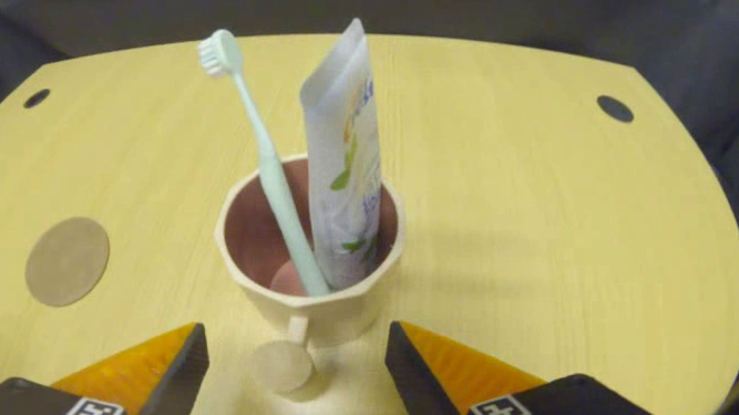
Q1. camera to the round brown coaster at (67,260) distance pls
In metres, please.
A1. 0.215 metres

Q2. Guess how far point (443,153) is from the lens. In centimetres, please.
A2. 29.8 centimetres

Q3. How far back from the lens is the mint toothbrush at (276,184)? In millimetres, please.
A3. 147 millimetres

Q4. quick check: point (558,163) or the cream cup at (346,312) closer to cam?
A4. The cream cup at (346,312)

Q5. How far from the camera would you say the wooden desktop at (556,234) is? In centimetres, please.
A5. 25.1 centimetres

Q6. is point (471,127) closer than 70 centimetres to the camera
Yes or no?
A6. Yes

